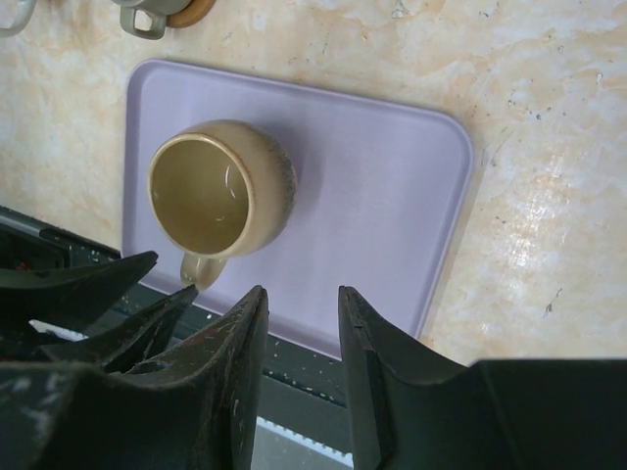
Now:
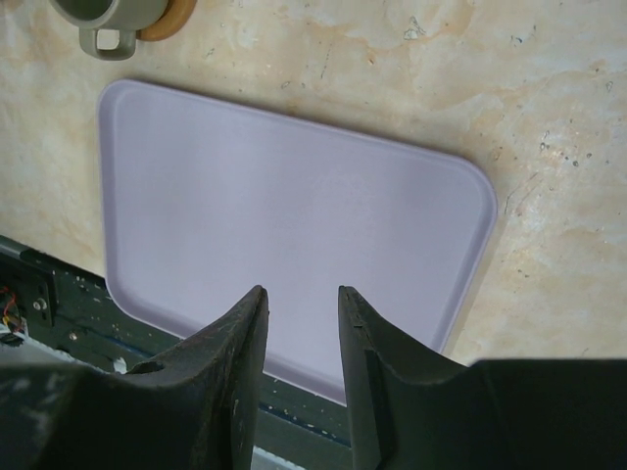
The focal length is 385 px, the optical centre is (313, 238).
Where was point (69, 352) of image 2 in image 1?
[77, 330]
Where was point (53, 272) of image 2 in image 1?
[70, 247]
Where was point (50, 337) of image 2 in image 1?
[60, 314]
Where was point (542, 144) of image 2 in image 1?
[509, 101]
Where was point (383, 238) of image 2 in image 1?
[376, 193]
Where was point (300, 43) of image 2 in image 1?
[305, 25]
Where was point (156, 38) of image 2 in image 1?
[182, 25]
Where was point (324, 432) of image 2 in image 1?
[322, 394]
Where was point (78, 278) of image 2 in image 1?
[93, 252]
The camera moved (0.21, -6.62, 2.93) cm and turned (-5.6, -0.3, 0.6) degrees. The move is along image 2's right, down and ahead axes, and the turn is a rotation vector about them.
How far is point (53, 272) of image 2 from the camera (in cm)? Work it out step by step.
Match in image 1: (70, 247)
Lens distortion: small
With the camera's turn undone = (70, 247) rotated by (5.6, 0.3, -0.6) degrees = (72, 212)
Shift in y = 212 - 272 = -60 px
Pixels from centre = 212 - 238 = -26 px
Depth = (focal length * move down - pixels from centre * move ahead) / shift = (385 * (-6.62) - (-26) * 2.93) / (-60) = (-2548.7 - (-76.18)) / (-60) = -2472.52 / (-60) = 41.2 cm
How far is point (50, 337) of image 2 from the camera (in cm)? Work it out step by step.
Match in image 1: (60, 314)
Lens distortion: small
With the camera's turn undone = (60, 314) rotated by (5.6, 0.3, -0.6) degrees = (67, 278)
Shift in y = 278 - 337 = -59 px
Pixels from centre = 278 - 238 = 40 px
Depth = (focal length * move down - pixels from centre * move ahead) / shift = (385 * (-6.62) - 40 * 2.93) / (-59) = (-2548.7 - 117.2) / (-59) = -2665.9 / (-59) = 45.2 cm
